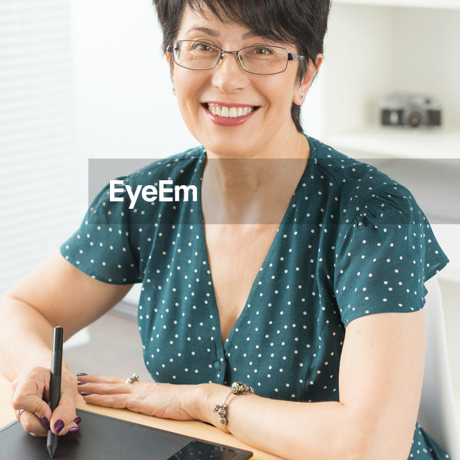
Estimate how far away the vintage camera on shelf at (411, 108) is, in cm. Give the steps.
Edges: (379, 109), (441, 112)
True size ≈ 17.5 cm
Size in pixels = √((441 − 379)² + (112 − 109)²) = 62 px
Focal length ≈ 880 px
Depth = focal length × true size ÷ size in pixels = 880 × 17.5 ÷ 62 = 248.4 cm
